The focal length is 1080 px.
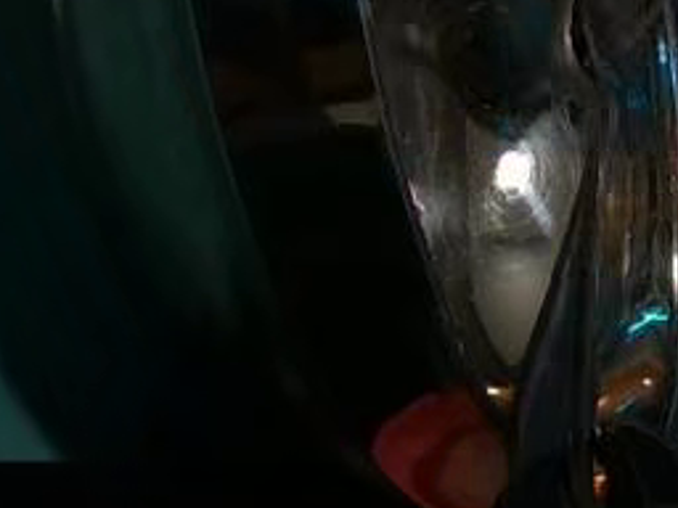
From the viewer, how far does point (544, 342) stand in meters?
0.12

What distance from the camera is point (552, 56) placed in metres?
0.21

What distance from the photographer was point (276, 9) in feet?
0.40

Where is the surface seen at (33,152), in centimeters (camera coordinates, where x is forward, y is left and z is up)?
(17.3, 4.5, 1.5)

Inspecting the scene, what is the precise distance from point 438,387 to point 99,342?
6.8 centimetres

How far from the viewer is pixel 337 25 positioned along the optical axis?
11.9 centimetres

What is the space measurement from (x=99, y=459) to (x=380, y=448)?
4.4cm

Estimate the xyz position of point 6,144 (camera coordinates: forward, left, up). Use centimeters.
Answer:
(16.9, 4.8, 1.6)

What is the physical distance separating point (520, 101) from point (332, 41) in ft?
0.32

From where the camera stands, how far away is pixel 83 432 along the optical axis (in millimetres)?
173

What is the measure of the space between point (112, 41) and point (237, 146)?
0.087ft

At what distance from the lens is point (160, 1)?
0.13m

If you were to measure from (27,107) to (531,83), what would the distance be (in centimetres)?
9.3

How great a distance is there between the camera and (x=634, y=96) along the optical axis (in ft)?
0.76

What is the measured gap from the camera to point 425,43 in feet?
0.62

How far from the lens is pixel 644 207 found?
228 millimetres

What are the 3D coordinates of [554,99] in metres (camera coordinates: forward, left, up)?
(0.216, -0.044, 0.032)
